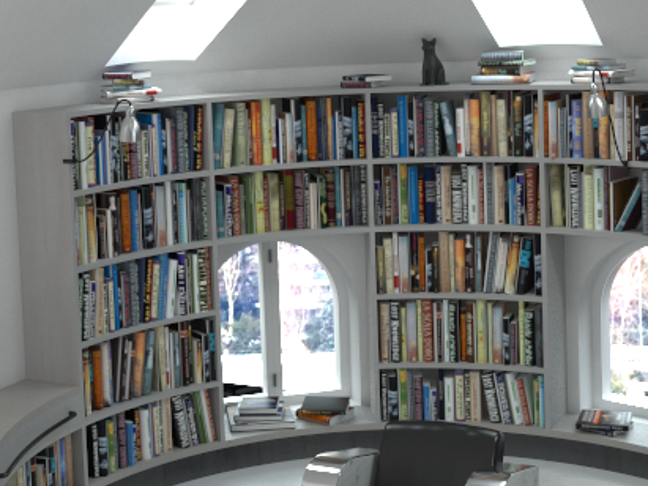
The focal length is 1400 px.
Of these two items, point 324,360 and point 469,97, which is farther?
point 324,360

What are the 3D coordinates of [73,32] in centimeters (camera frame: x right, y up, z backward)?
(-120, 101, -659)

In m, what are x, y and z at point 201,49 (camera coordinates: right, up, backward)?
(-0.67, 1.05, -7.52)

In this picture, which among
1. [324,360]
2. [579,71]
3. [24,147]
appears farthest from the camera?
[324,360]

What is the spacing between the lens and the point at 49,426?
6738 mm

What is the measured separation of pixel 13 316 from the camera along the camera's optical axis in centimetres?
700

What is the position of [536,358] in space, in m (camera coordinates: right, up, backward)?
(1.15, -0.62, -7.82)

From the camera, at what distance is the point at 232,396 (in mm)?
15681

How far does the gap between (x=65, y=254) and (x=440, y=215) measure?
218 centimetres

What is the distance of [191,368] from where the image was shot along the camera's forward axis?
7.63 metres

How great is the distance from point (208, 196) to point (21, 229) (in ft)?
3.50

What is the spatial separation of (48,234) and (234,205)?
116cm

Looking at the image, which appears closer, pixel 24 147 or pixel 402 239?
pixel 24 147

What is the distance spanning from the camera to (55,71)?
6.98m

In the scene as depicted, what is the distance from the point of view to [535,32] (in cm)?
766

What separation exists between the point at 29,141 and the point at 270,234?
1.50 meters

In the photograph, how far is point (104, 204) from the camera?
7.14 metres

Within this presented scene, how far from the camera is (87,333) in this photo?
701 cm

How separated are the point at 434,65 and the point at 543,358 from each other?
1.70 metres

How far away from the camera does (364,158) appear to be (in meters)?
7.79

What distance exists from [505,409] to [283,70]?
2.26 m

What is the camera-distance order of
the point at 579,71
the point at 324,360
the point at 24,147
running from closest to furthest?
the point at 24,147 < the point at 579,71 < the point at 324,360
